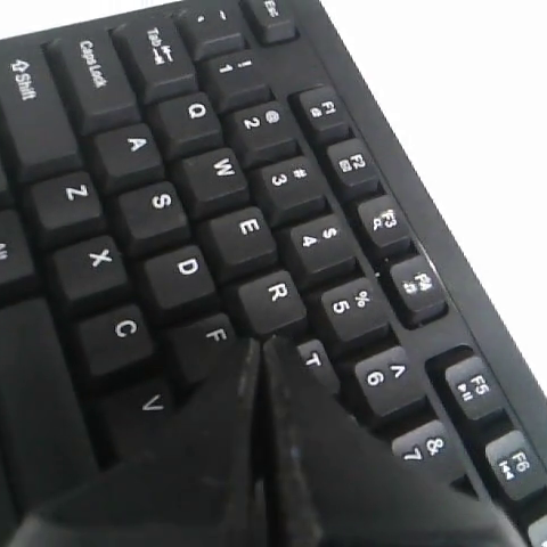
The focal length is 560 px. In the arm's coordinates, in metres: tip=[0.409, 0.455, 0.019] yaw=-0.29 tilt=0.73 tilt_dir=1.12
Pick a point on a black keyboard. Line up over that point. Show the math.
Black keyboard: at (125, 193)
Where the gripper would land: (253, 412)
Gap right in the picture ≈ -0.034 m
Gap up in the picture ≈ 0.054 m
Picture right, in the arm's axes = (cos(yaw), sin(yaw)) = (cos(-0.29), sin(-0.29)) = (0.958, -0.286)
Picture up, in the arm's axes = (-sin(yaw), cos(yaw)) = (0.286, 0.958)
Move = gap right × picture right + gap up × picture up = -0.034 × (0.958, -0.286) + 0.054 × (0.286, 0.958) = (-0.017, 0.061) m
New position = tip + move = (0.409, 0.455) + (-0.017, 0.061) = (0.392, 0.516) m
Distance to move = √((-0.017)² + 0.061²) = 0.063 m
Lined up before moving (within 0.02 m)? 0.063 ≥ 0.02, so no
